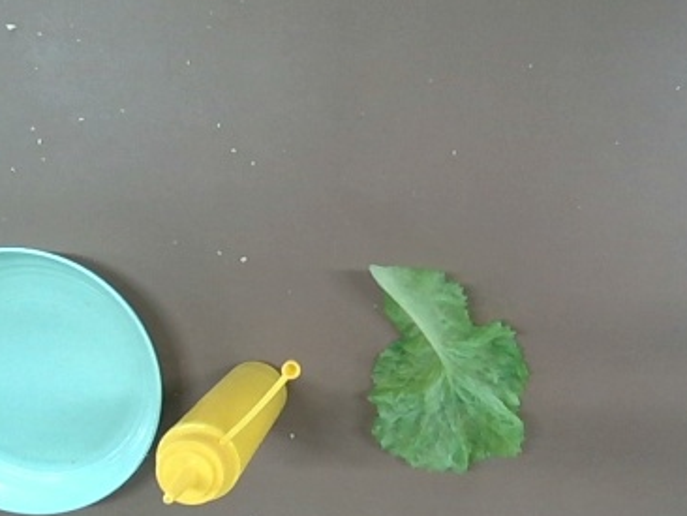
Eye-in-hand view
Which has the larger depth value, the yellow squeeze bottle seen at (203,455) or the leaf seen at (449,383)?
leaf
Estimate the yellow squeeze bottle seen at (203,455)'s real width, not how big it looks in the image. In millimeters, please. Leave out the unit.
43
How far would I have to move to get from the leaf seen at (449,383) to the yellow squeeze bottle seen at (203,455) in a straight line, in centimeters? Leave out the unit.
19
